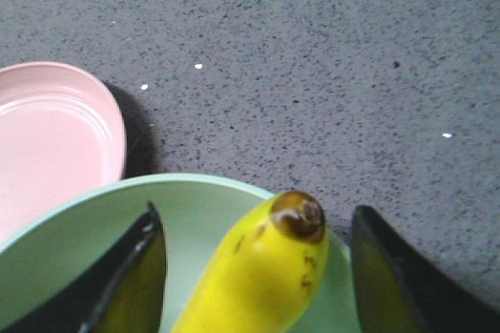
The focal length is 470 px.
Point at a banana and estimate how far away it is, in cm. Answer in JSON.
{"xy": [261, 277], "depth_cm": 14.4}
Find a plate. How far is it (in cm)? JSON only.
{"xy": [32, 134], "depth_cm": 34.2}
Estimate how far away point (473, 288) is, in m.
0.233
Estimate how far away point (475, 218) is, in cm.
25.1
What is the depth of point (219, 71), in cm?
34.4
